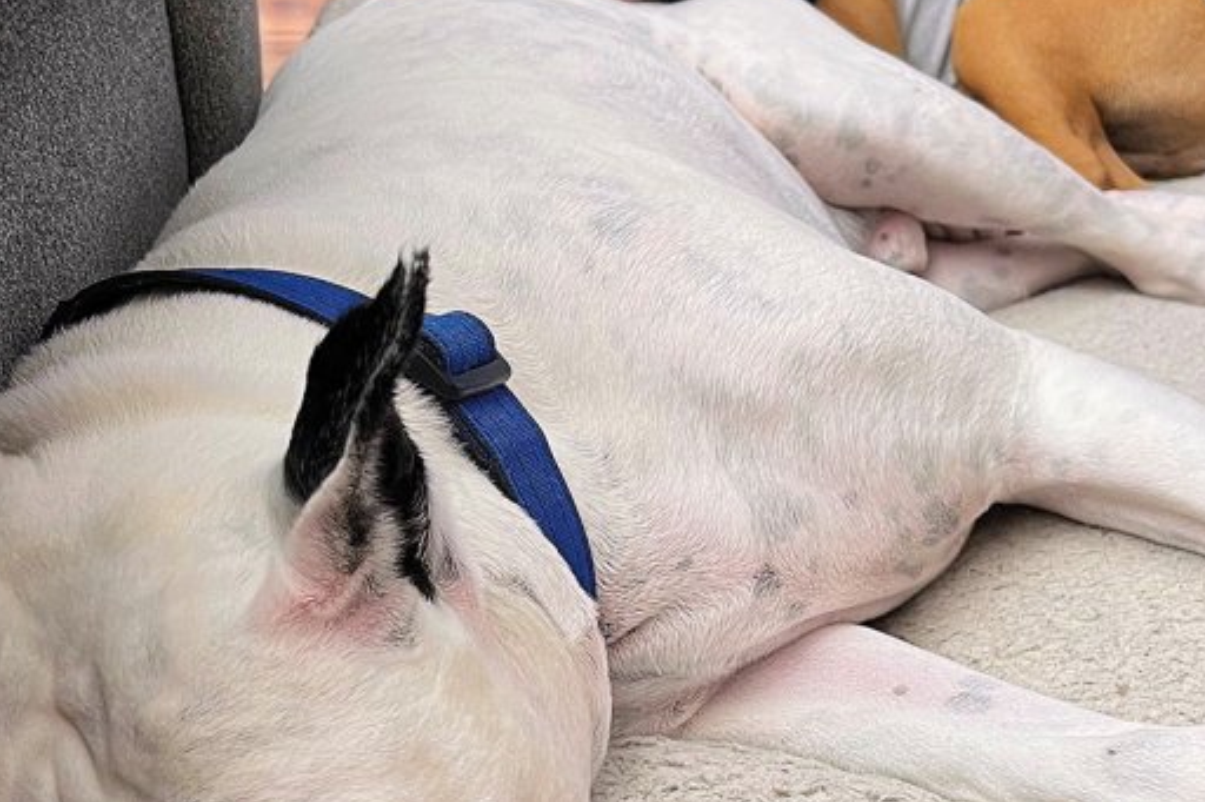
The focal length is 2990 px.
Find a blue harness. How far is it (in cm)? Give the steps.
Location: (431, 363)
Edges: (121, 273), (589, 544)
Apparent size = sqrt((589 - 121)^2 + (544 - 273)^2) = 541 px
Actual size: about 20.0 cm
Depth = focal length * actual size / apparent size = 2990 * 20.0 / 541 = 110.5 cm
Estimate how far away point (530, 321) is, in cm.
119.8
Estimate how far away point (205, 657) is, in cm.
93.9
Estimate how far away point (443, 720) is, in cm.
96.6
